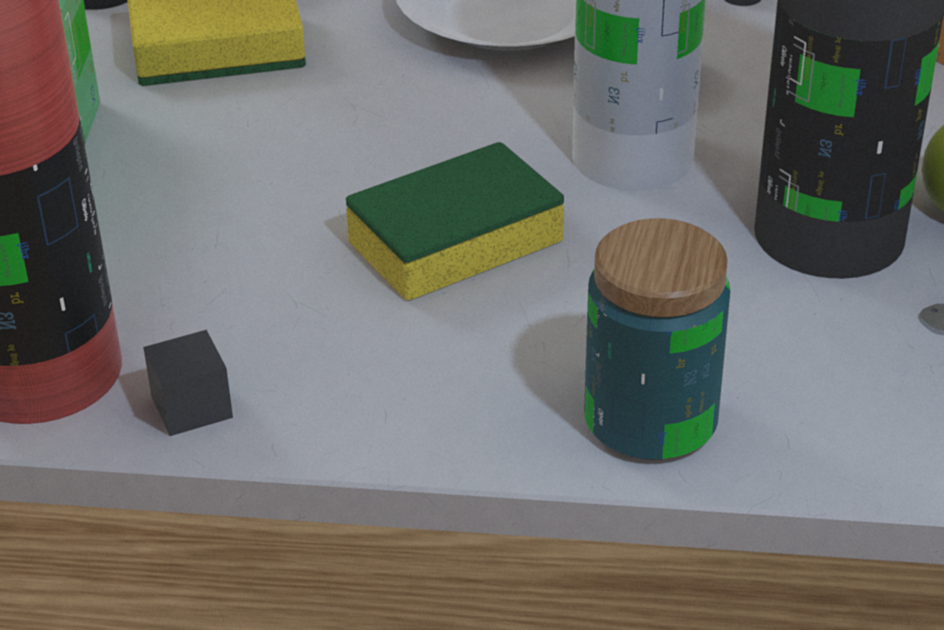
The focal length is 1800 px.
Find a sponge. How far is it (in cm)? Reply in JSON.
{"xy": [214, 38], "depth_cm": 119.4}
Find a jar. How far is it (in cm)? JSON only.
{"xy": [656, 338], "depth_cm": 85.9}
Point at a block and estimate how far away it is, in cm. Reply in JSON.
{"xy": [188, 382], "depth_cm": 91.9}
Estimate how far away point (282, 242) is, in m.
1.067
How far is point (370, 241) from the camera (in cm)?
103.3
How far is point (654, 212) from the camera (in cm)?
108.5
